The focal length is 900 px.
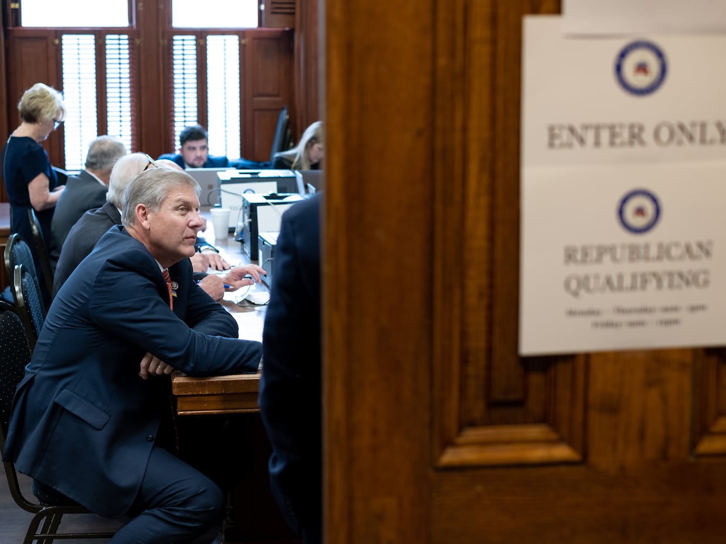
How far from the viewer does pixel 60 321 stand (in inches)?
99.4

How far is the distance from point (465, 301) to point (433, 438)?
161mm

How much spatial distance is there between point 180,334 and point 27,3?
642 cm

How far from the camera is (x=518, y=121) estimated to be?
976mm

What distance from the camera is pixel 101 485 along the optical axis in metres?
2.42

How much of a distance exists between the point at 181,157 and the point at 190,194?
4.30 m

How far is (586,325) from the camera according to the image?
102 centimetres

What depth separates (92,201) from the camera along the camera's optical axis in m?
4.32

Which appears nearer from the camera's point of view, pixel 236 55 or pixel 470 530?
pixel 470 530

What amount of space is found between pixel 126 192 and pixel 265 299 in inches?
31.0

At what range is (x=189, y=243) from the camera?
275 centimetres

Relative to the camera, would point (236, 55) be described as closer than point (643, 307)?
No

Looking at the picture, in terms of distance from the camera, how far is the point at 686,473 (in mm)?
1064

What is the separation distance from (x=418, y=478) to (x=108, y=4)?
763 cm

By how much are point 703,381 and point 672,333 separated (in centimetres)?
8

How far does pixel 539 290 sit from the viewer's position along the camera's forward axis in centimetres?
100

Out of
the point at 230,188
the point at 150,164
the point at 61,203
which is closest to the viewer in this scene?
the point at 150,164

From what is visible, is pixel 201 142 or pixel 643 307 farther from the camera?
pixel 201 142

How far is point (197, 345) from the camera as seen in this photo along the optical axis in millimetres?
2367

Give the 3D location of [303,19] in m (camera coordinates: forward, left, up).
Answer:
(7.74, 0.52, 2.18)

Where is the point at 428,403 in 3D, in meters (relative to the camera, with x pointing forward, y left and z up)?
(1.01, -0.07, -0.15)

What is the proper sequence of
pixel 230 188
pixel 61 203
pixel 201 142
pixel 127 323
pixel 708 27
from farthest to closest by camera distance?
pixel 201 142 > pixel 230 188 > pixel 61 203 > pixel 127 323 > pixel 708 27

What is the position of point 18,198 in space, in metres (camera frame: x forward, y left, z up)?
(5.34, 2.04, 0.43)
